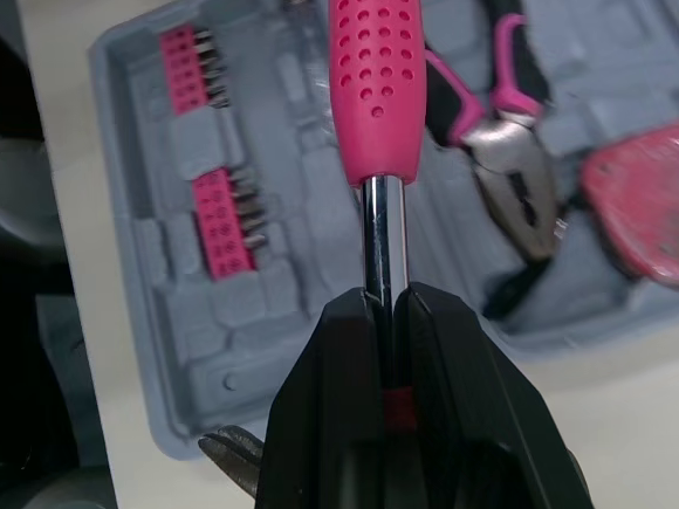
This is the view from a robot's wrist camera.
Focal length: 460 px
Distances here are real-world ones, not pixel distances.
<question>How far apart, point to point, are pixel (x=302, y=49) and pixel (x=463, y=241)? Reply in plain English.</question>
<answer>Straight line: 11.1 cm.</answer>
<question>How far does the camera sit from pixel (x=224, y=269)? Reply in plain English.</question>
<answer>Approximately 18.4 cm.</answer>
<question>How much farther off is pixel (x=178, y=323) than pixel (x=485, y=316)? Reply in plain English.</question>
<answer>Roughly 2.6 cm.</answer>
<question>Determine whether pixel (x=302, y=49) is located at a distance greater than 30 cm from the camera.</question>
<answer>No.</answer>
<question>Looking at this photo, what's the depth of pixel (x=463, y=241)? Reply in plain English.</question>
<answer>Roughly 17.1 cm.</answer>
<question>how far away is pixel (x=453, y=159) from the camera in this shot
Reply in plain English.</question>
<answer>Maybe 18.0 cm.</answer>
